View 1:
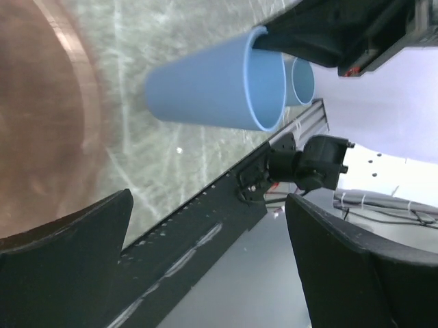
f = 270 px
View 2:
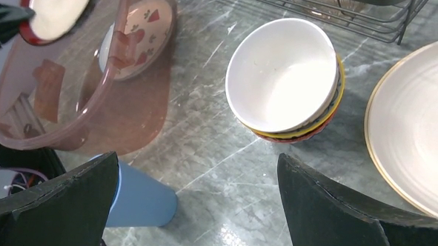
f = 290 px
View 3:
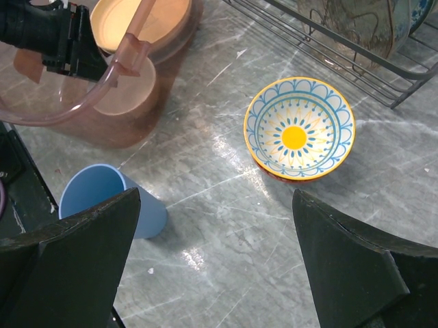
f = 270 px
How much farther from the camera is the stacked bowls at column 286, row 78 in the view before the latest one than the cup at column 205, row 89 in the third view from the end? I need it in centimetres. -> 9 cm.
